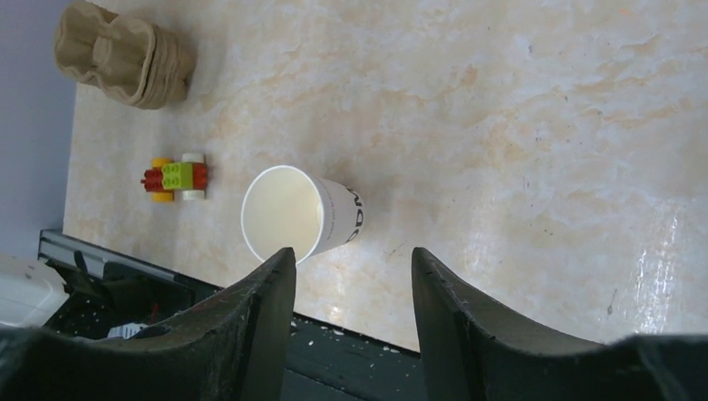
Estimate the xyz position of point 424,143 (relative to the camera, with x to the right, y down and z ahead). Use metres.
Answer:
(0.071, -0.057, 0.394)

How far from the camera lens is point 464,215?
14.74 inches

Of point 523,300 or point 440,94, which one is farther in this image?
point 440,94

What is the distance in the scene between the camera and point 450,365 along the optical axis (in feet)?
0.279

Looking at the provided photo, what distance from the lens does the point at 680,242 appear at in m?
0.296

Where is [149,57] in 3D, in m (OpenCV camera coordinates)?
(-0.245, -0.171, 0.470)

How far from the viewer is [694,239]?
29.2 cm

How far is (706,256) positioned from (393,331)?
0.894 ft

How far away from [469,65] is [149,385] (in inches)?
15.13

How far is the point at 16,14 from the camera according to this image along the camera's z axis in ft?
2.113

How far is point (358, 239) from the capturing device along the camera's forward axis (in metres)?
0.427

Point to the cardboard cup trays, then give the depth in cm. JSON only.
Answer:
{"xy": [123, 56], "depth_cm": 52.3}

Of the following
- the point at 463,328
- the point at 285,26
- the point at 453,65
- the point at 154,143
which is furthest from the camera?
the point at 154,143

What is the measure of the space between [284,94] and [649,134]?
0.372 meters

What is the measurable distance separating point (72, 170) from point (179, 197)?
0.278m

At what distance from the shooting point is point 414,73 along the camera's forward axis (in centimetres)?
40.0

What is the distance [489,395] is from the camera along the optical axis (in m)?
0.062
